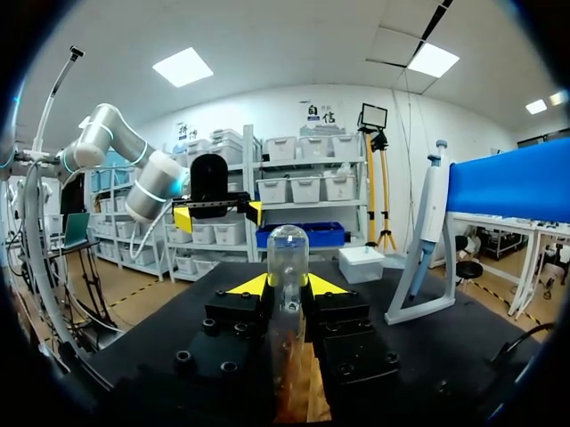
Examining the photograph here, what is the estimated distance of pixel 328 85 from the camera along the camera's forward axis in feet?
7.322

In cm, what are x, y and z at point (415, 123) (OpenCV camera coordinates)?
(187.8, -125.8, 211.4)

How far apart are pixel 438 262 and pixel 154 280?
12.767 feet

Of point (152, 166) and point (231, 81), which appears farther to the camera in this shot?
point (231, 81)

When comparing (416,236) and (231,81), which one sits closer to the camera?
(416,236)

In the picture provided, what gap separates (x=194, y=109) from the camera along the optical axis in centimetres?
244.4

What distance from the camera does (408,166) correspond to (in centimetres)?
214.6

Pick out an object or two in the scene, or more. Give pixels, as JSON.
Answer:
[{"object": "clear glass test tube", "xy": [287, 259]}]

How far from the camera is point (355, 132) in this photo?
2.214 metres

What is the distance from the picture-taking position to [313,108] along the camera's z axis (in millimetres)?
2262

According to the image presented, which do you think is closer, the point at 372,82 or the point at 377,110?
the point at 377,110

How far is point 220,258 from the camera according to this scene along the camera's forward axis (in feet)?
6.716

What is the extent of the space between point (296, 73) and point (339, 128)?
3.130ft

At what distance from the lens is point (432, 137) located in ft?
6.850

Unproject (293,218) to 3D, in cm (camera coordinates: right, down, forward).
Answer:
(5.6, 13.1, 235.0)

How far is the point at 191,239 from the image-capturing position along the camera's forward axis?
6.833ft

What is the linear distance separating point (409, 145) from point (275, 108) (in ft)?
6.340

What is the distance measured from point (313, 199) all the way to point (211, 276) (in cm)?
130.8
